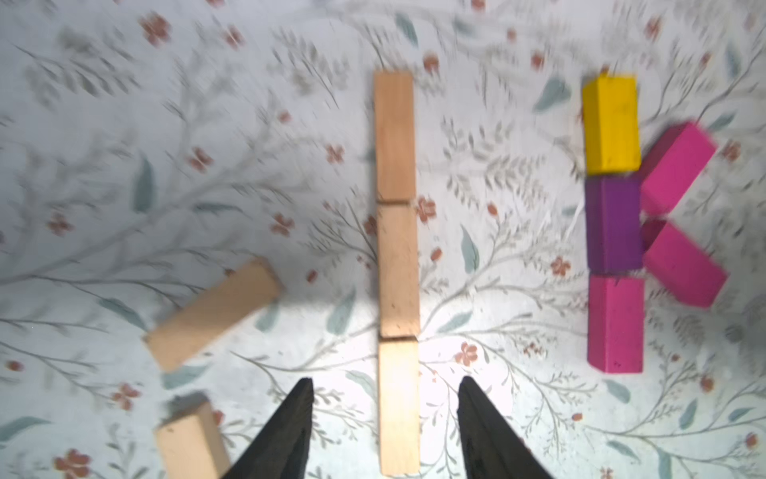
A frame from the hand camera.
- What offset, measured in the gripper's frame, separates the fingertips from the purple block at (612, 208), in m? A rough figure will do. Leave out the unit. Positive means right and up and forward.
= +0.15, +0.02, +0.10
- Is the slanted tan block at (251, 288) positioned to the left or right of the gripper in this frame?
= left
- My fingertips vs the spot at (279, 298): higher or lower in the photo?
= lower
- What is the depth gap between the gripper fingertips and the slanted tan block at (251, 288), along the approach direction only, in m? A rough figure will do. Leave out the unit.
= 0.06
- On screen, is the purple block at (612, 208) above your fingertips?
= yes
